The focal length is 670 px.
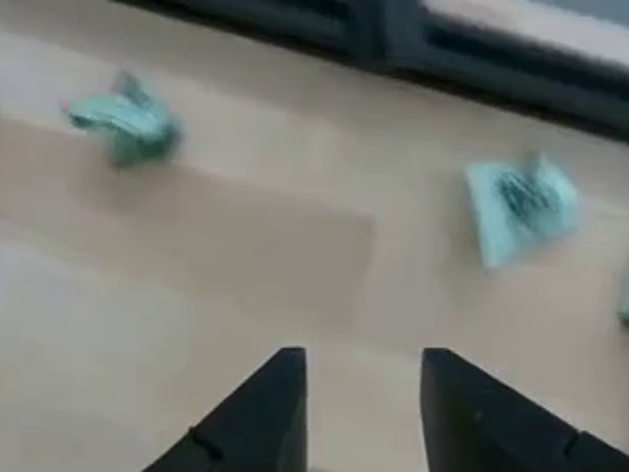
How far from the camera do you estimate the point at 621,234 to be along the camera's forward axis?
24.7cm

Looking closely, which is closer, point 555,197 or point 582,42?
point 555,197

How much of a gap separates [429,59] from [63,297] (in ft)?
0.498

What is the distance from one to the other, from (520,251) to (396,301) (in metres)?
0.049

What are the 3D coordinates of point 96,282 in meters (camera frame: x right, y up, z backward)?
(-0.077, -0.017, -0.237)

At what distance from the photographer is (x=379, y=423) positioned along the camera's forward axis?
0.759ft

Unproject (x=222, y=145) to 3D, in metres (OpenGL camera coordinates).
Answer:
(-0.033, 0.033, -0.248)

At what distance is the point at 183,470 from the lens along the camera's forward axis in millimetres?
65

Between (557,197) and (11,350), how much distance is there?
7.82 inches

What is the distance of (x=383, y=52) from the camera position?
23.3 centimetres

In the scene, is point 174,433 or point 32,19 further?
point 32,19

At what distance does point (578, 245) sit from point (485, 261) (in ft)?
0.116

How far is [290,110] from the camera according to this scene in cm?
25.1

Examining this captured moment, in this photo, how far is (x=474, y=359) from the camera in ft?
0.777

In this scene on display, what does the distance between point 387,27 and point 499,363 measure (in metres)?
0.121

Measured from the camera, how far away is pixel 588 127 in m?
0.252

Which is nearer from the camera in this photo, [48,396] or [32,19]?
[48,396]

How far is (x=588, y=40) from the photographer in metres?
0.261

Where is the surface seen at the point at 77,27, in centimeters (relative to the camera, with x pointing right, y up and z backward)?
(-8.8, 7.7, -25.5)

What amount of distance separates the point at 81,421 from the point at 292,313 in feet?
0.267

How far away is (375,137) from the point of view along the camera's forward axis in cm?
25.0
